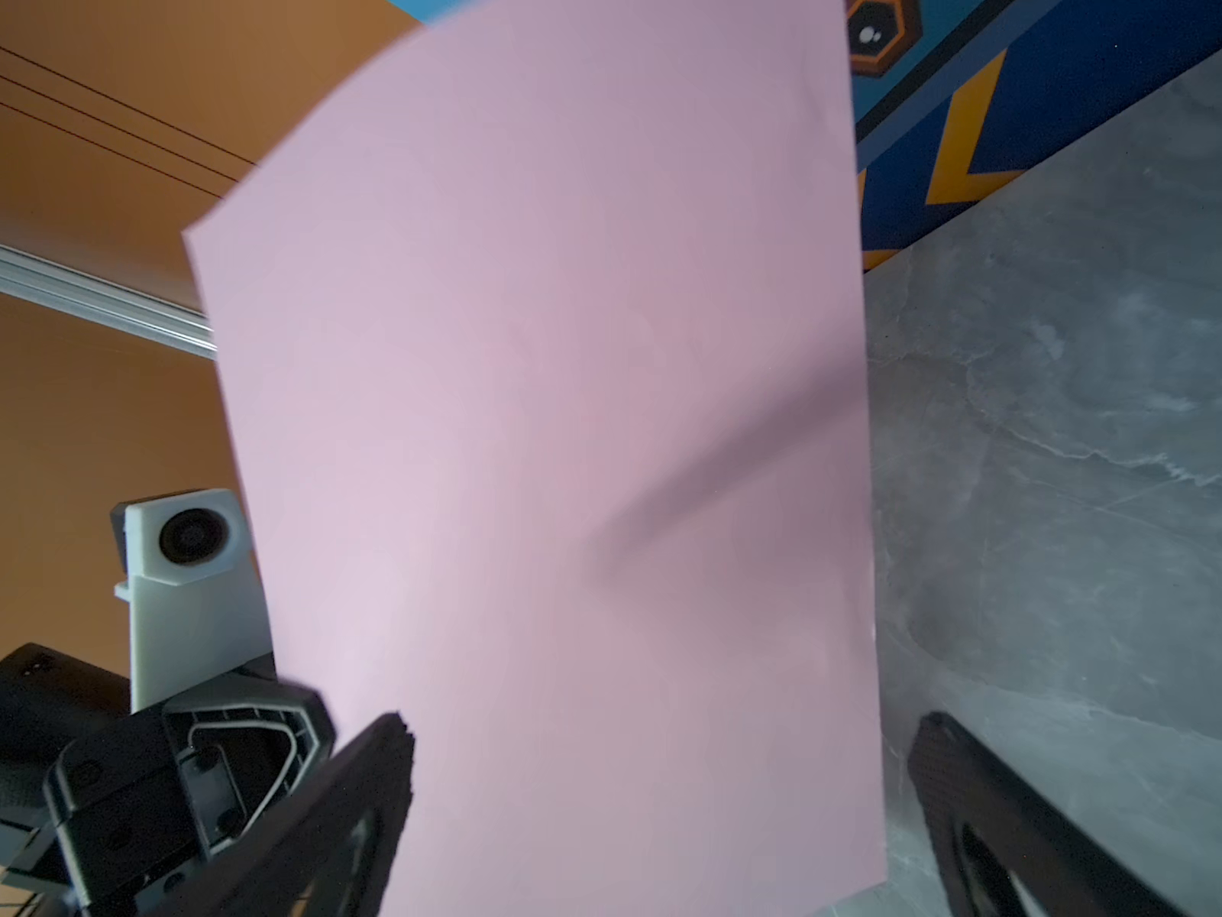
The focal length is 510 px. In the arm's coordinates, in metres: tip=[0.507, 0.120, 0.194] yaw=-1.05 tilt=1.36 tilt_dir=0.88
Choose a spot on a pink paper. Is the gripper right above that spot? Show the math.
Pink paper: at (528, 275)
Spot straight below the gripper: (1152, 814)
Offset right in the picture ≈ 0.012 m, after correcting for the viewing angle (in raw pixels, the point is left of the landing spot)
Offset up in the picture ≈ 0.089 m
Picture right, in the arm's axes = (cos(yaw), sin(yaw)) = (cos(-1.05), sin(-1.05)) = (0.498, -0.867)
Picture up, in the arm's axes = (-sin(yaw), cos(yaw)) = (0.867, 0.498)
Move = offset right × picture right + offset up × picture up = 0.012 × (0.498, -0.867) + 0.089 × (0.867, 0.498) = (0.083, 0.034) m
New position = tip + move = (0.507, 0.120) + (0.083, 0.034) = (0.590, 0.154) m
Length of the move = √(0.083² + 0.034²) = 0.090 m
Lined up (within 0.02 m)? 0.090 ≥ 0.02, so no
